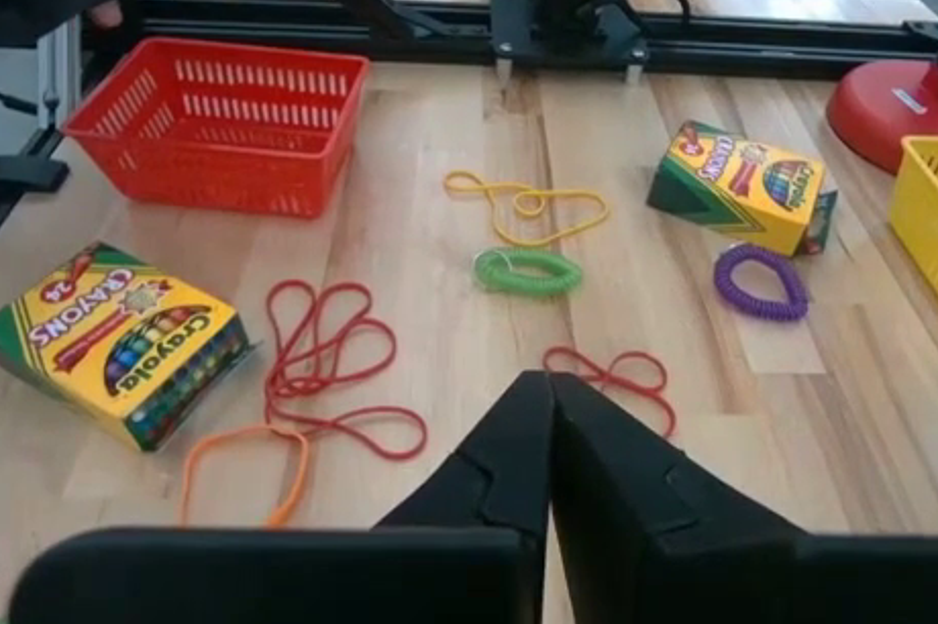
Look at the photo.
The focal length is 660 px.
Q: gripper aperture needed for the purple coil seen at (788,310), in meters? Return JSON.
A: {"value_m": 0.056}
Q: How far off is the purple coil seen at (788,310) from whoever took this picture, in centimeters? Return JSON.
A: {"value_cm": 37.4}
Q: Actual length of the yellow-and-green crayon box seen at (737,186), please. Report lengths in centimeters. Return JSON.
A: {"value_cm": 11.6}
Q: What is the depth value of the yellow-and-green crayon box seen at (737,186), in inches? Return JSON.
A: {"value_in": 16.3}
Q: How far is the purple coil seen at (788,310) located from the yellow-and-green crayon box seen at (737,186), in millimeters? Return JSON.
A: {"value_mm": 87}
